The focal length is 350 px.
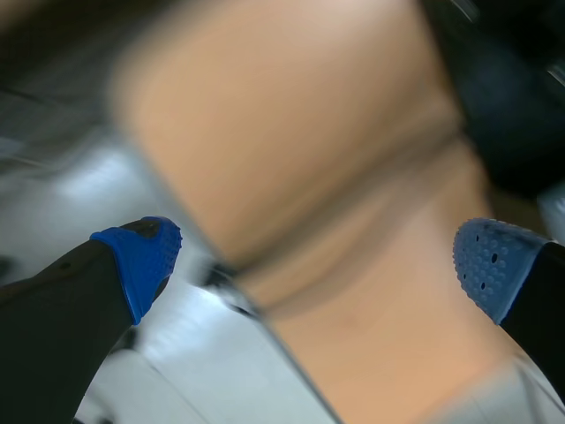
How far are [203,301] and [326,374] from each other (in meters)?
0.80

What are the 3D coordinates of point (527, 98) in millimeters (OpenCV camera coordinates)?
(204, -101, 289)

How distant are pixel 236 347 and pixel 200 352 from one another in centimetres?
11.8

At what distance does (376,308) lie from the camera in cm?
33.8

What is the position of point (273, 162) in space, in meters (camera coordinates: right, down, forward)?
(-0.010, -0.046, 0.288)

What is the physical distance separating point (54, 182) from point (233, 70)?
875mm

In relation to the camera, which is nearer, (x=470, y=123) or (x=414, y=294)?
(x=470, y=123)

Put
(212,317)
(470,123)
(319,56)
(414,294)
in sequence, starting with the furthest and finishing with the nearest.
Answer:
1. (212,317)
2. (414,294)
3. (470,123)
4. (319,56)

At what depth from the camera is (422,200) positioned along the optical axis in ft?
1.02

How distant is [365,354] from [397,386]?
0.06 meters

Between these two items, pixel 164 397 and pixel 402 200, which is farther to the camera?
pixel 164 397

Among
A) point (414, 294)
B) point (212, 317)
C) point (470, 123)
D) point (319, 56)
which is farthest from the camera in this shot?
point (212, 317)

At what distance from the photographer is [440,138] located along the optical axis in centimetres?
29.8

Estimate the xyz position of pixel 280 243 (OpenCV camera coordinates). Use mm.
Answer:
(-5, 22, 309)

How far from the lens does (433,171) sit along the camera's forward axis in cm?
30.5

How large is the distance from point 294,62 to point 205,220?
0.15 metres

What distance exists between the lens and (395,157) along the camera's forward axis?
0.30m

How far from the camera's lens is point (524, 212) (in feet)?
1.05

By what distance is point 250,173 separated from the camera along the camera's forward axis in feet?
0.95

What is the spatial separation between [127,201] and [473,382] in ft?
2.98

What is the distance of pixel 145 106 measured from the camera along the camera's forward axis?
0.27 metres

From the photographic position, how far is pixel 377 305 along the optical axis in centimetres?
33.7

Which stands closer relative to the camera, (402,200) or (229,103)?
(229,103)
